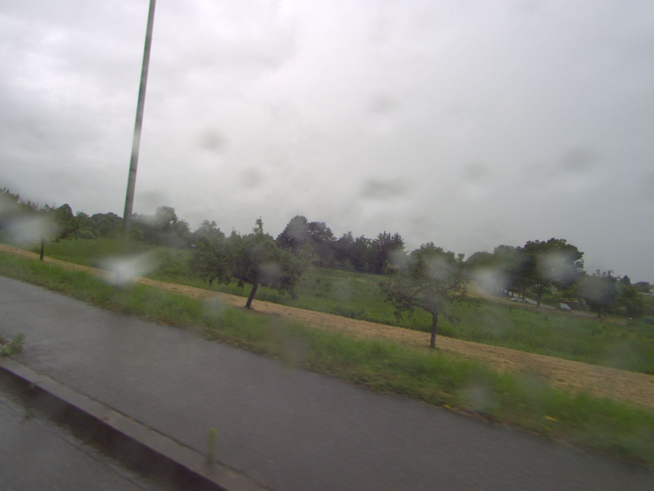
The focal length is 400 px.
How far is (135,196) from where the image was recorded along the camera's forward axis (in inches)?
284

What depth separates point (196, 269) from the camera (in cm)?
2027

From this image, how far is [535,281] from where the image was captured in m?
72.7

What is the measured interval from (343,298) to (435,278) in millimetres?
20911

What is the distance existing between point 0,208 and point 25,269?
116 feet

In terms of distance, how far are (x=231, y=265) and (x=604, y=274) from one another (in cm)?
7156

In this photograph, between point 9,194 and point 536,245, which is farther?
point 536,245

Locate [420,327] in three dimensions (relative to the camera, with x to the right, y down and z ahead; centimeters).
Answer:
(653, 557, 2860)

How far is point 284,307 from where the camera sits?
29.7m

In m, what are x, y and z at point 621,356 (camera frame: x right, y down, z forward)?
(17.87, 6.51, 25.30)

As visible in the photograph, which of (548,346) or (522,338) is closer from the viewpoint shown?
(548,346)

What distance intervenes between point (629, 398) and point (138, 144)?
586 inches

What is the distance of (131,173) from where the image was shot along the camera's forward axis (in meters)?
7.10

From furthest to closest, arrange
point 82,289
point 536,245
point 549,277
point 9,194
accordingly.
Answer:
point 536,245, point 549,277, point 9,194, point 82,289

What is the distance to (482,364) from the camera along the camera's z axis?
15.3 m

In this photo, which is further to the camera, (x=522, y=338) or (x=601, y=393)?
(x=522, y=338)

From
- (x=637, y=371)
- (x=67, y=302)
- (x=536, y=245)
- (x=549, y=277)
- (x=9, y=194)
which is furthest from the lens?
(x=536, y=245)

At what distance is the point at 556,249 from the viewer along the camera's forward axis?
248 feet

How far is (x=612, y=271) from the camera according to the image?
68.6 m

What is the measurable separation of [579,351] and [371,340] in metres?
18.6

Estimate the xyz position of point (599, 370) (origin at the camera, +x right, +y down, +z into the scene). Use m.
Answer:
(13.30, 5.90, 20.26)

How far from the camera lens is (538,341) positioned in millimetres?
27964

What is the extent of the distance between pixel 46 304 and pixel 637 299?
9611 centimetres
